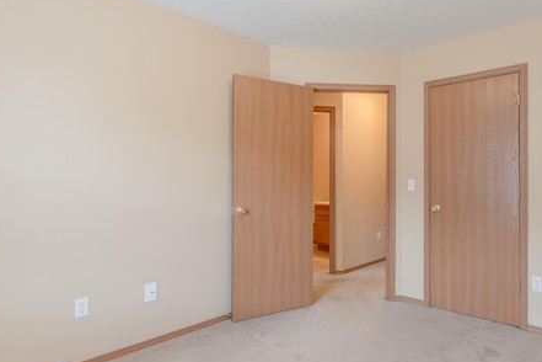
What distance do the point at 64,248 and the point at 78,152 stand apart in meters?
0.57

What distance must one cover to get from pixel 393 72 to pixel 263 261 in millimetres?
2121

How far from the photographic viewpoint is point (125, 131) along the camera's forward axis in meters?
2.57

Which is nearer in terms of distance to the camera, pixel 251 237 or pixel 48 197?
pixel 48 197

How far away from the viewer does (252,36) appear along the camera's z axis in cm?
323

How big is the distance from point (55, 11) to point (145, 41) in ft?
1.77

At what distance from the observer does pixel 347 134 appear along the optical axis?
4.57 meters

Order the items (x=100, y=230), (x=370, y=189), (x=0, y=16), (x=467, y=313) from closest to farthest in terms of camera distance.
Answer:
(x=0, y=16) → (x=100, y=230) → (x=467, y=313) → (x=370, y=189)

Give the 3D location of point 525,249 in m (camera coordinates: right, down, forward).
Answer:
(1.94, 0.52, 2.78)

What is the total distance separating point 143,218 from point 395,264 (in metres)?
2.29

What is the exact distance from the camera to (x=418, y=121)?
3.42 metres

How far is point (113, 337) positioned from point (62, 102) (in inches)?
58.9

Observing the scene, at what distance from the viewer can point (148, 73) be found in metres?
2.66

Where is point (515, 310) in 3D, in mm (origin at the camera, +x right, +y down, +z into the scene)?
(1896, 1002, 2847)

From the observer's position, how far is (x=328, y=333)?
9.33ft

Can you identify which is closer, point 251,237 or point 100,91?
point 100,91

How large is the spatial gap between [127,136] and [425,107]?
2.50 meters

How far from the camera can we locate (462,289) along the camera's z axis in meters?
3.16

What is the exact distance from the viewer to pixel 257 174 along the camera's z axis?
318 centimetres

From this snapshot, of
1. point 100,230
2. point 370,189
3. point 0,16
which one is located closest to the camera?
point 0,16

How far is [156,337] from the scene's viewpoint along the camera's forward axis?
9.09ft

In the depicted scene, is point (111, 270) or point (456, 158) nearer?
point (111, 270)

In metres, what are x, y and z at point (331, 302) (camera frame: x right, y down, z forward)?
(0.57, 1.12, 3.54)
